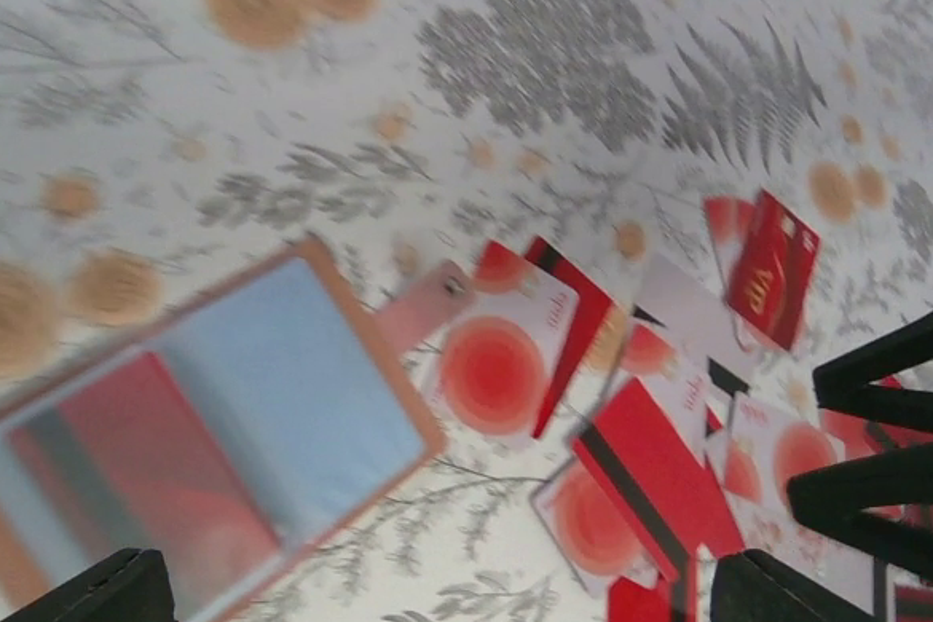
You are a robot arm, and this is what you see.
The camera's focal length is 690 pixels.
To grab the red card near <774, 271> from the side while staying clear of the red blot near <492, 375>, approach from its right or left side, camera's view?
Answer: Right.
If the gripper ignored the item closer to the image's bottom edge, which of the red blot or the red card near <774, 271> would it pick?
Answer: The red card.
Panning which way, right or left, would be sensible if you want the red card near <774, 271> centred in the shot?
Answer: Right.
